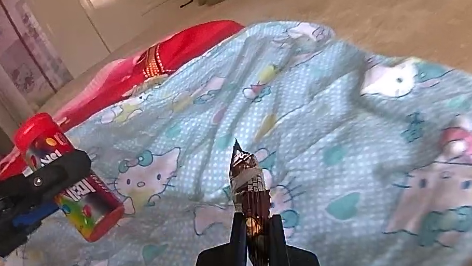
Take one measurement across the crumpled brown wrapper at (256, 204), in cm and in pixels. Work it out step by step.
Real span ≈ 1.4 cm
Endpoints: (235, 208), (270, 203)
Span in pixels = √((270 - 235)² + (208 - 203)²) = 35 px
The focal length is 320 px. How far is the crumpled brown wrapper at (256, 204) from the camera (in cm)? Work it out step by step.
Depth = focal length × real span / span in pixels = 320 × 1.4 / 35 = 12.8 cm
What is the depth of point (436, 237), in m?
0.165
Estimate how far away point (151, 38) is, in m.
1.371
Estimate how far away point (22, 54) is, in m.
2.736
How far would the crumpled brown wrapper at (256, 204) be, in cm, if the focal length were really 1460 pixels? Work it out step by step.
Depth = focal length × real span / span in pixels = 1460 × 1.4 / 35 = 58.4 cm
